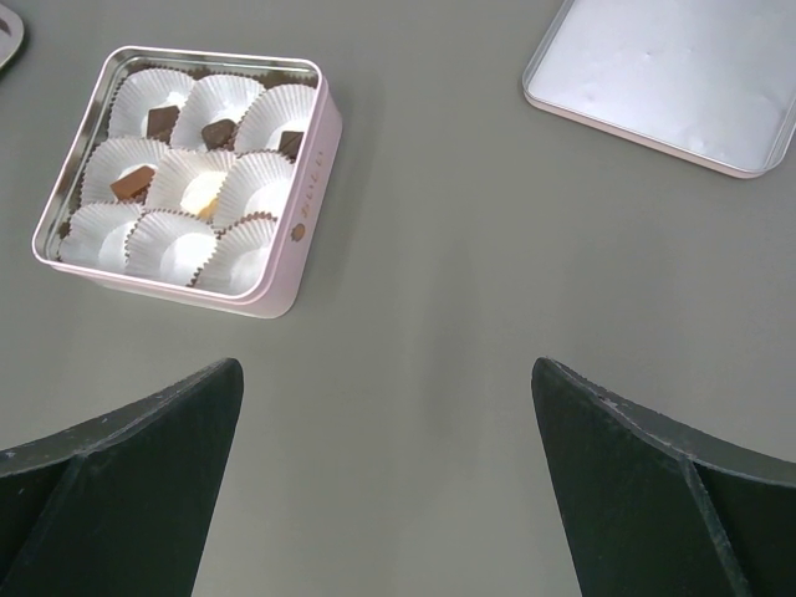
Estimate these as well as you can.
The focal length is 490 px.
the brown chocolate seen at x=131, y=187 left/right from fingers	left: 199 mm
forward distance from the jaw tips along the gripper's pointing direction to the lid seen at x=689, y=80	269 mm
the brown chocolate seen at x=131, y=187 depth along approach from the fingertips	225 mm
the lid seen at x=689, y=80 left/right of gripper	right
